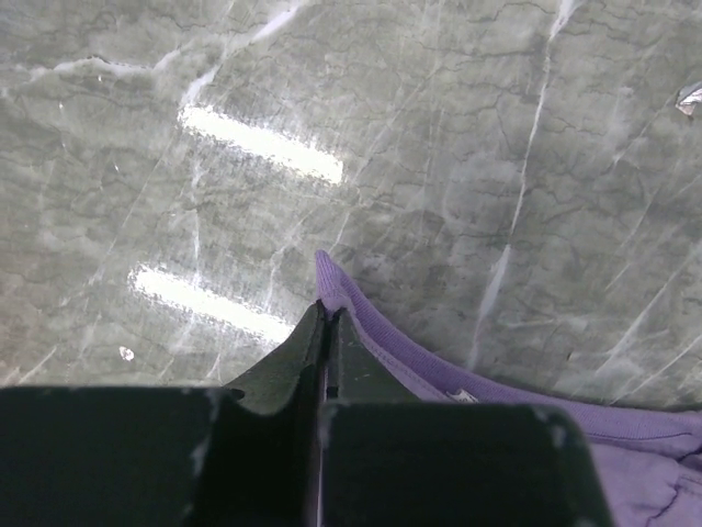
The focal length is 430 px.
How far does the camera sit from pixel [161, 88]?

6.7 inches

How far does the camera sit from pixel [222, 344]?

7.5 inches

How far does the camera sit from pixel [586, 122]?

6.4 inches

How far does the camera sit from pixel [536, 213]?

6.8 inches

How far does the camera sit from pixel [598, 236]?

6.8 inches

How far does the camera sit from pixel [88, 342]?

7.7 inches

